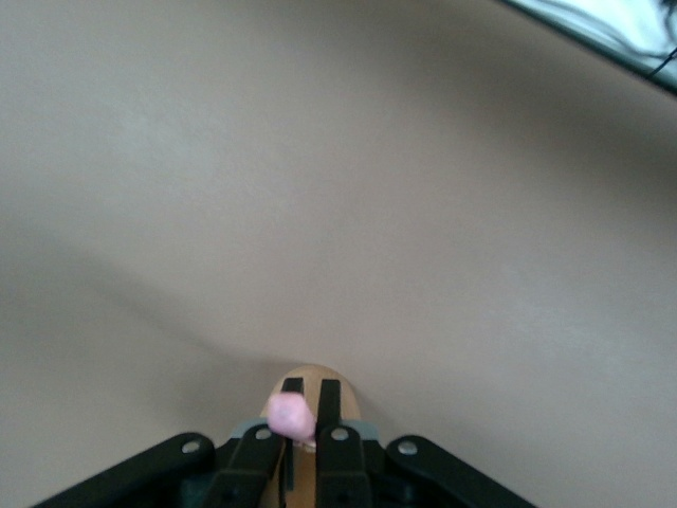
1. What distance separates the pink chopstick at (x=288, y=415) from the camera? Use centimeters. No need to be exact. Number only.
13
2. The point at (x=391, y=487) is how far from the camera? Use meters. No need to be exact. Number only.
0.11
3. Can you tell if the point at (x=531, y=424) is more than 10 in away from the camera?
Yep.
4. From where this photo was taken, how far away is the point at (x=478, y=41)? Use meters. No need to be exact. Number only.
0.36
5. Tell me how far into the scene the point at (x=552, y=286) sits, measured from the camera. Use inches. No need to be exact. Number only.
14
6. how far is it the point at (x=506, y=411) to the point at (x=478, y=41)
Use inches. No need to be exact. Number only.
13
